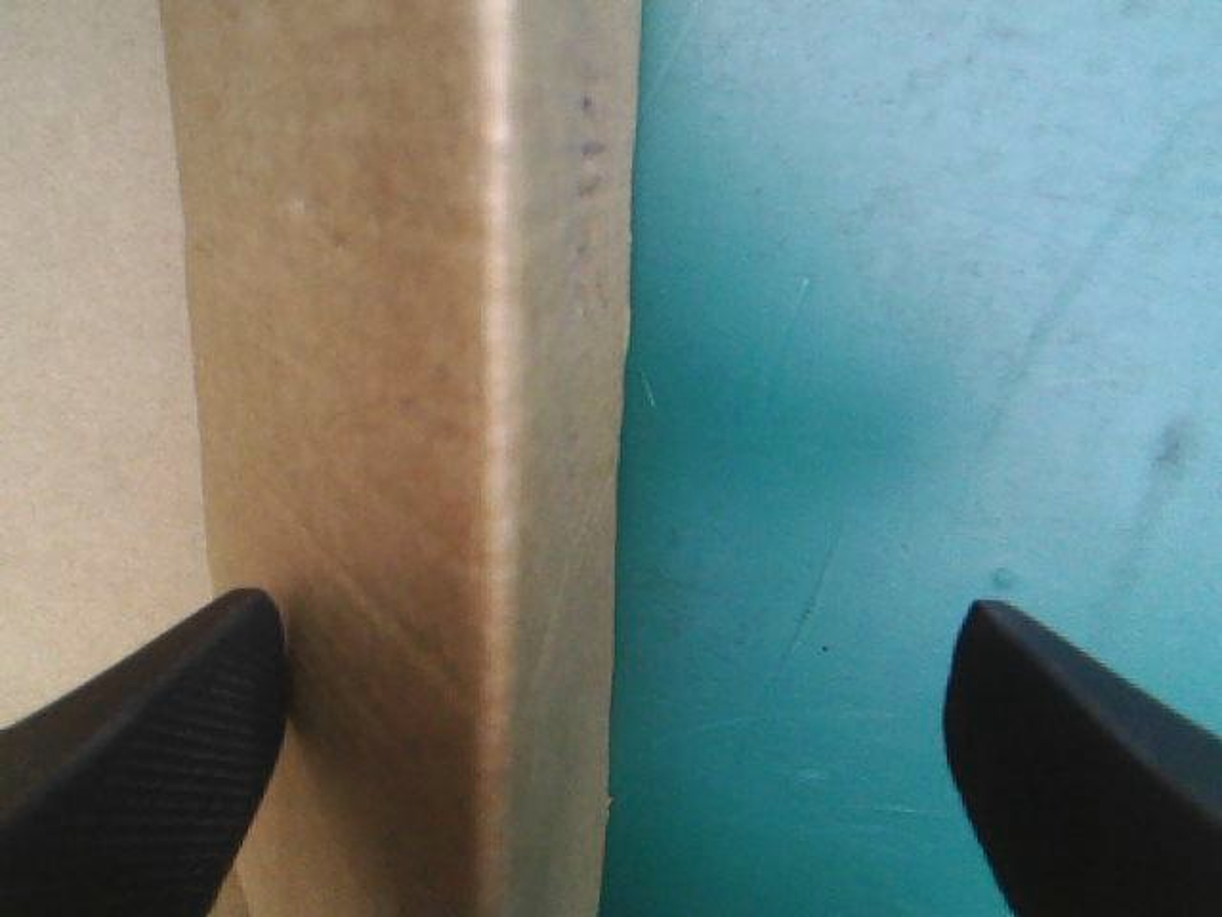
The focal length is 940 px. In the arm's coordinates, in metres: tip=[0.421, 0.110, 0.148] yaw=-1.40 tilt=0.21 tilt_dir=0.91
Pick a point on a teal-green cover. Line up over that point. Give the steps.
Teal-green cover: pixel (927, 354)
Going straight down, the gripper lands at: (661, 508)
Error right in the image ≈ 0.047 m
Error up in the image ≈ 0.033 m
Image right, in the arm's axes = (cos(yaw), sin(yaw)) = (cos(-1.40), sin(-1.40)) = (0.170, -0.985)
Image up, in the arm's axes = (-sin(yaw), cos(yaw)) = (0.985, 0.170)
Move = error right × image right + error up × image up = 0.047 × (0.170, -0.985) + 0.033 × (0.985, 0.170) = (0.040, -0.041) m
New position = tip + move = (0.421, 0.110) + (0.040, -0.041) = (0.461, 0.069) m
Distance to move = √(0.040² + (-0.041)²) = 0.057 m
Lined up already (within 0.02 m)? 0.057 ≥ 0.02, so no
